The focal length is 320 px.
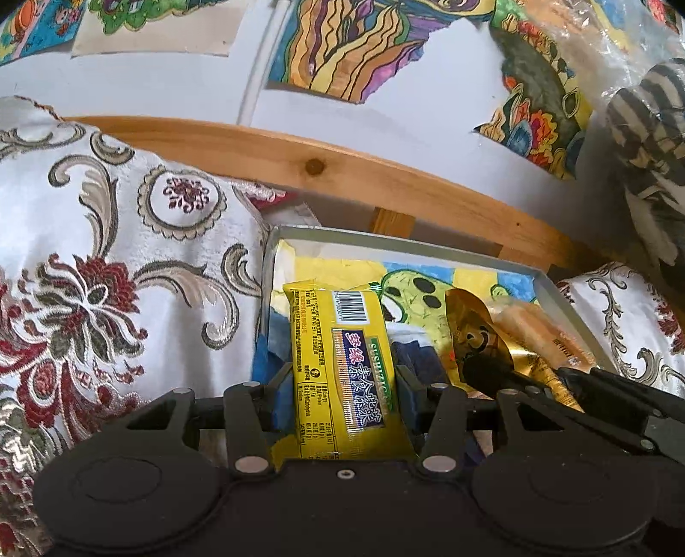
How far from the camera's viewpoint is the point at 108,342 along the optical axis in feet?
0.375

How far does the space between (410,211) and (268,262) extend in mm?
190

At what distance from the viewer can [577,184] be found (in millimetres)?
453

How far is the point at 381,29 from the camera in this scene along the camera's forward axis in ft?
0.992

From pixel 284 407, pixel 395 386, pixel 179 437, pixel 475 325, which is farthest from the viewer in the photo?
pixel 475 325

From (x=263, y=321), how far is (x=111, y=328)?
0.327ft

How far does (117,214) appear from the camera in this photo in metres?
0.150

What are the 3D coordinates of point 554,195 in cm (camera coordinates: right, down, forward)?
(36.4, -17.5, 45.6)

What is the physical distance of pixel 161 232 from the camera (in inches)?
6.57

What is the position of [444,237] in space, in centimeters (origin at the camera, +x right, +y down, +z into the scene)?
(12.2, -7.2, 38.4)

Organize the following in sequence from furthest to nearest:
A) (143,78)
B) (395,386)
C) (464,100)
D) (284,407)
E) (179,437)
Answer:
(464,100)
(143,78)
(395,386)
(284,407)
(179,437)

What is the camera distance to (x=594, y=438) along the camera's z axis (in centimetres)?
5.5

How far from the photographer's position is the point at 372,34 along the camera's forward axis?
305mm

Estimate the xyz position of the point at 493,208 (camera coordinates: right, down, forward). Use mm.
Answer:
(191, -113, 375)

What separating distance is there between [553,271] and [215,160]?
0.509m

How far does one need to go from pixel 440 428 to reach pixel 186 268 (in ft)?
0.523

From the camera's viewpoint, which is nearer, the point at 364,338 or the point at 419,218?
the point at 364,338

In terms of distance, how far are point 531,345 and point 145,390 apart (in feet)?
0.771

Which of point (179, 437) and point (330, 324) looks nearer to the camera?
point (179, 437)

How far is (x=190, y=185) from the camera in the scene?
0.200 meters

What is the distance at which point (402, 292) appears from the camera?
0.311 meters

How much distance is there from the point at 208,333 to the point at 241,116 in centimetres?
29.8

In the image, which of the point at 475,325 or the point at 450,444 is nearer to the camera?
the point at 450,444
